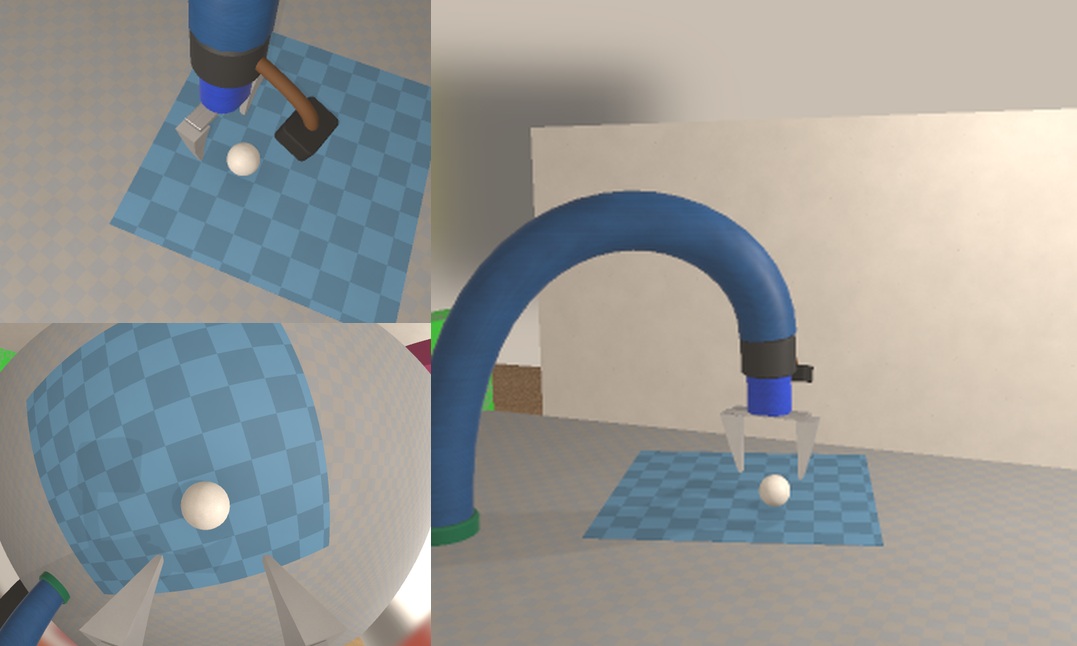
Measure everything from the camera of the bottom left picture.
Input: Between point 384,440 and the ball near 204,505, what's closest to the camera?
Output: ball near 204,505
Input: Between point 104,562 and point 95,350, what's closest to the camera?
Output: point 95,350
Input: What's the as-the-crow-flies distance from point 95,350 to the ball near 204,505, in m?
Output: 0.222
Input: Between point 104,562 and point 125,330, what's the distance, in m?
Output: 0.304
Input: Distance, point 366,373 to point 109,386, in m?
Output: 0.325
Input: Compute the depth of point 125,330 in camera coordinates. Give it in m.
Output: 0.118
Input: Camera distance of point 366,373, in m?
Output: 0.132
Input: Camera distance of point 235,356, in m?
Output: 0.134
